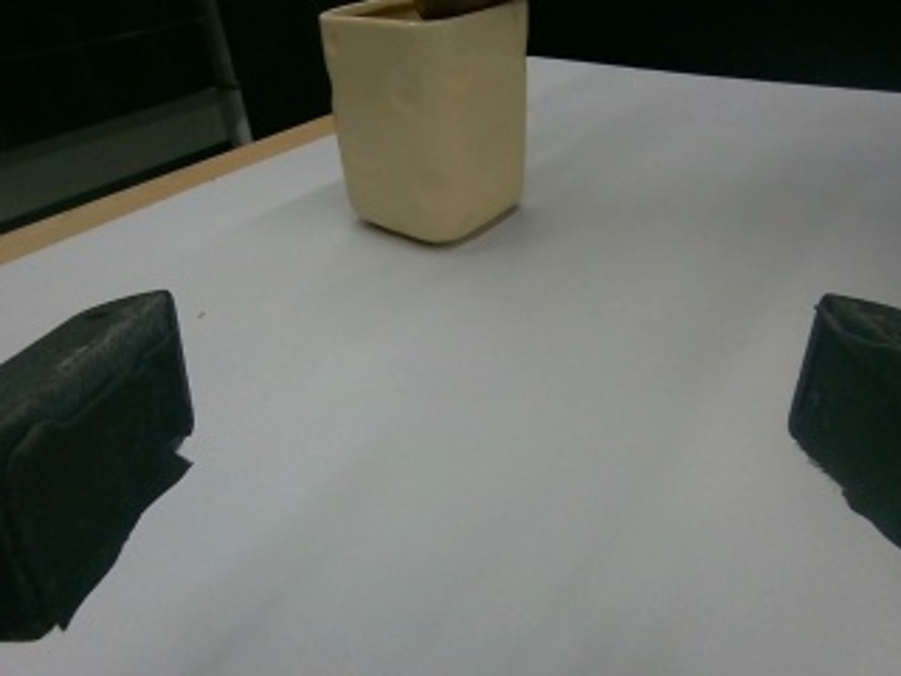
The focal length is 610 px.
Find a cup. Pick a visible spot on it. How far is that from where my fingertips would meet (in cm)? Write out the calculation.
Where the fingertips would meet: pixel (475, 311), depth ≈ 10.8 cm
Cup: pixel (429, 77), depth ≈ 26.8 cm
Ahead = object depth − fingertip depth = 26.8 − 10.8 = 16.0 cm
Right of the fingertips ≈ -1.3 cm
Down from the fingertips ≈ -11.0 cm
Distance = √(ahead² + right² + down²) = √(16.0² + (-1.3)² + (-11.0)²) = 19.5 cm
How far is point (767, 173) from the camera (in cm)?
38.1
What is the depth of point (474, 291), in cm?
29.0
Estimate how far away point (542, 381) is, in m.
0.236
